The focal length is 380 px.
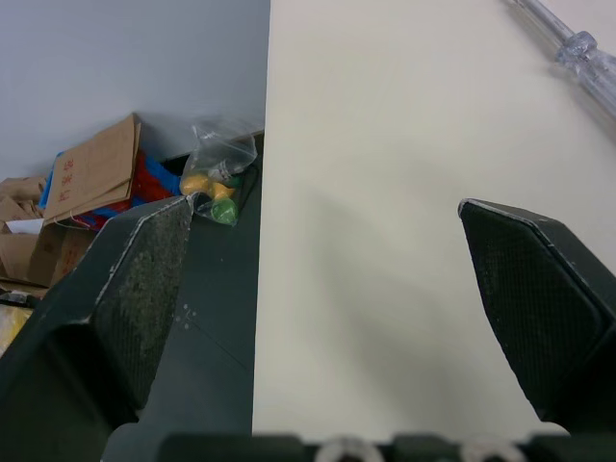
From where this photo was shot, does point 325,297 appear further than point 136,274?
Yes

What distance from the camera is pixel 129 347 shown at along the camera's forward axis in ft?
0.206

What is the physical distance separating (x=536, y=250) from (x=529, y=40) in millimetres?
167

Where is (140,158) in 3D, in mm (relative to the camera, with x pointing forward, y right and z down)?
(882, -392, -165)

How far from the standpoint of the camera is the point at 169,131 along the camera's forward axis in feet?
3.022

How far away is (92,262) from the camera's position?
61mm

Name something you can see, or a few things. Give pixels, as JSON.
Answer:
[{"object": "table", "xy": [385, 144]}]

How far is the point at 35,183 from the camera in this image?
0.978m

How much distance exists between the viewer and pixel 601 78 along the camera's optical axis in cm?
15.9

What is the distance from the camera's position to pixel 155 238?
0.074 metres

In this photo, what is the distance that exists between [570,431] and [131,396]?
7.4 centimetres

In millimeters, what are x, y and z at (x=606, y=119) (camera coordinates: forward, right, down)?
(150, 121, -44)

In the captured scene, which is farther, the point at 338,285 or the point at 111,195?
the point at 111,195

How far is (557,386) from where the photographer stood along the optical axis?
0.063m

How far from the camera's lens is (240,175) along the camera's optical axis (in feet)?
3.254

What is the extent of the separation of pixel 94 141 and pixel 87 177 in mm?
107

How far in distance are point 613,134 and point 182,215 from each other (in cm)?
16.3
